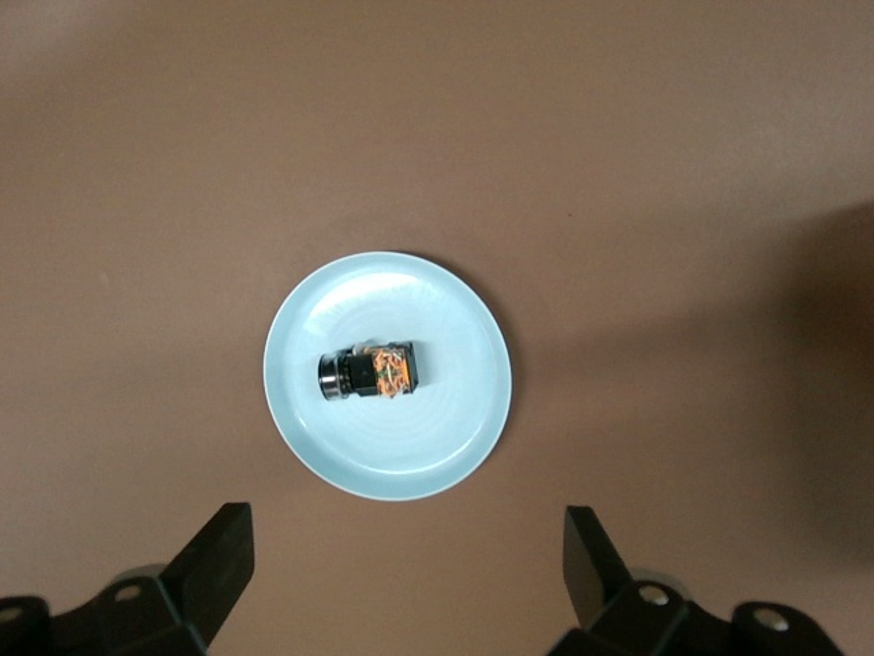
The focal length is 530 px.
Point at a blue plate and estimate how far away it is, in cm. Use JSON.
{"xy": [404, 447], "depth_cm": 40.7}
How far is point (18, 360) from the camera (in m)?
0.451
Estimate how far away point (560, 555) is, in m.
0.405
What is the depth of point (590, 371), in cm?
37.9
